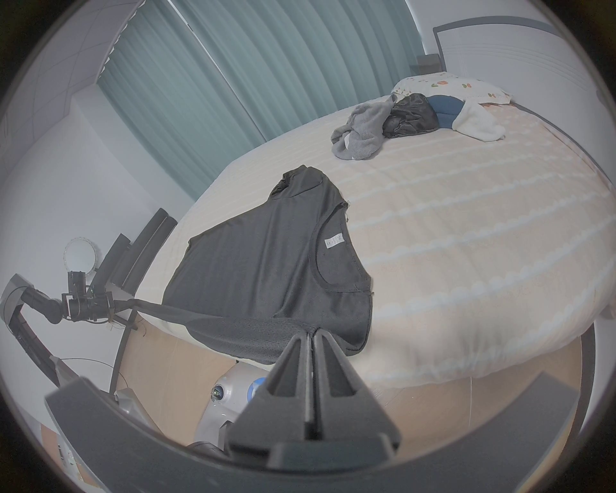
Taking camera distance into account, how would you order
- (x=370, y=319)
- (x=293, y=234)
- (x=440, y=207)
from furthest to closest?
(x=293, y=234)
(x=440, y=207)
(x=370, y=319)

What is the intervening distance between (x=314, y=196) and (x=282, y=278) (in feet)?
0.70

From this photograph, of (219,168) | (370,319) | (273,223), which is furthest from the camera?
(219,168)

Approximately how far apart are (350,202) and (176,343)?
1429 mm

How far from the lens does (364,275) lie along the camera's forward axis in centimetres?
21.7

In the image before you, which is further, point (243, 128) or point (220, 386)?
point (243, 128)

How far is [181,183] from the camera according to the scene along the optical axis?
2.05 meters

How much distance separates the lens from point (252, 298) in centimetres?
27.3

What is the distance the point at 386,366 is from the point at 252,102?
1895mm

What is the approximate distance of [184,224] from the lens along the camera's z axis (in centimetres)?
84.7

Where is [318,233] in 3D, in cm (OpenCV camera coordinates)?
(2.1, -2.2, 30.2)

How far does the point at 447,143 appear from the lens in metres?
0.31

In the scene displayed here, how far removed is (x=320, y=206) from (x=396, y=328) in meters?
0.26

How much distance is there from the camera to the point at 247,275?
0.32 m

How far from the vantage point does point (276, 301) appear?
0.25 metres

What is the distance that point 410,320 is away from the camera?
15.9 cm

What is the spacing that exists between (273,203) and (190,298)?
33.3 cm

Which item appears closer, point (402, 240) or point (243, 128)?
point (402, 240)

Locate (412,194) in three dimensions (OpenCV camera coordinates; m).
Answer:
(0.192, -0.095, 0.268)

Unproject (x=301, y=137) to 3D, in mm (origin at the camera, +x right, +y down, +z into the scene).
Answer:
(-34, -617, 847)

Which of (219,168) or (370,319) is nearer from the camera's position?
(370,319)

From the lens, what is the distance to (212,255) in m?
0.43

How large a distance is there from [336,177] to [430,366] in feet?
1.38
